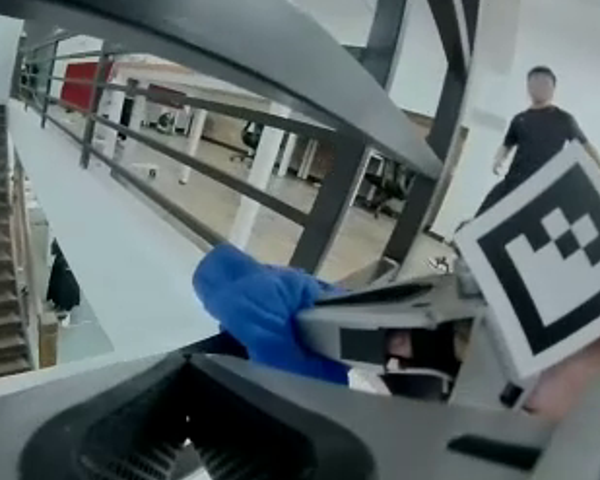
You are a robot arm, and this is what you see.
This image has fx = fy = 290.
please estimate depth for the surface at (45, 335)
I'd estimate 1887 millimeters.
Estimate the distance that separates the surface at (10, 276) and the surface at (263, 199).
Best guess: 3758 millimeters.
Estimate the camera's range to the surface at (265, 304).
218 millimeters, roughly.
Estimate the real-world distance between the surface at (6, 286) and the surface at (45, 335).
I get 1312 millimeters.
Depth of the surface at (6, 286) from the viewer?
Around 2307 millimeters.
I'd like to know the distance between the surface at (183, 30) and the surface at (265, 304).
Looks like 187 millimeters.
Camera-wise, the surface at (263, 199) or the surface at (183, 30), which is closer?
the surface at (183, 30)
